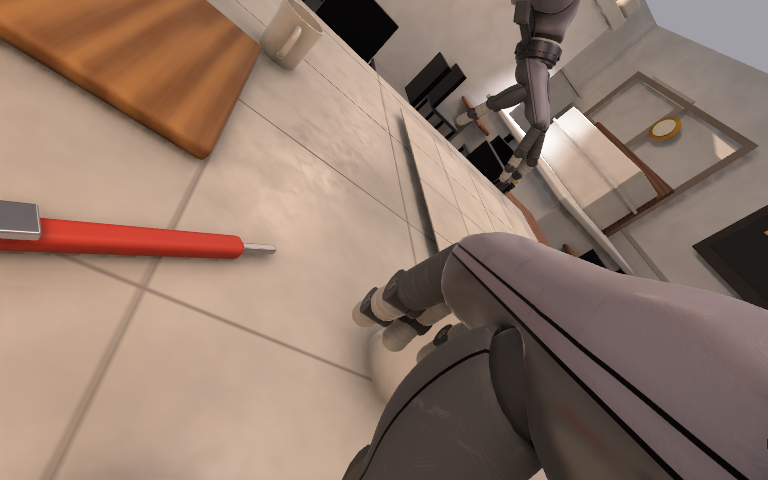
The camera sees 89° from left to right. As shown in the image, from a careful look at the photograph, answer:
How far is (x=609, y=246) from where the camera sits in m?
3.381

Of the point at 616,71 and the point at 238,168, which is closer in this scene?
the point at 238,168

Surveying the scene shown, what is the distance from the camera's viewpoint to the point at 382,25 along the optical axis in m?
2.264

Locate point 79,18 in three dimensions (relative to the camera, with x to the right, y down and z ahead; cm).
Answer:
(-29.4, -21.4, 37.8)

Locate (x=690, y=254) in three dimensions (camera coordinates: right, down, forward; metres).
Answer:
(3.337, 0.158, 4.259)

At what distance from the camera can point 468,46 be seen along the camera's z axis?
4357 millimetres

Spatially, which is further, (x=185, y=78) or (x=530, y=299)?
(x=185, y=78)

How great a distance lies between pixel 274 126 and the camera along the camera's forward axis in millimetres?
577

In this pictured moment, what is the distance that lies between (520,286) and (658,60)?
7.549 m

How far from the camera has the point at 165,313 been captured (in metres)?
0.289

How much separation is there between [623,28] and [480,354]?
26.043 feet

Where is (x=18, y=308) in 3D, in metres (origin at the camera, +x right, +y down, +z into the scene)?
(-0.212, 0.040, 0.227)

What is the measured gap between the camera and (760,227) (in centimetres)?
383.6

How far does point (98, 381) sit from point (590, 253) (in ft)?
10.225

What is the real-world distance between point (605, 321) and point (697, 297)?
1.3cm

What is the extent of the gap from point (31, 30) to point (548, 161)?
453.1cm

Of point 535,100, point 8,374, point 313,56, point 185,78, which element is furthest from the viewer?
point 313,56

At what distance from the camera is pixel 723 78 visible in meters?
4.962

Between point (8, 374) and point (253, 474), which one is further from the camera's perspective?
point (253, 474)

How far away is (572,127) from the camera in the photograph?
4.271 meters

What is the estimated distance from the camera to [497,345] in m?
0.077

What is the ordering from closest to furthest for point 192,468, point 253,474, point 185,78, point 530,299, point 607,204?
point 530,299
point 192,468
point 253,474
point 185,78
point 607,204

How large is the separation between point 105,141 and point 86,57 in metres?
0.084
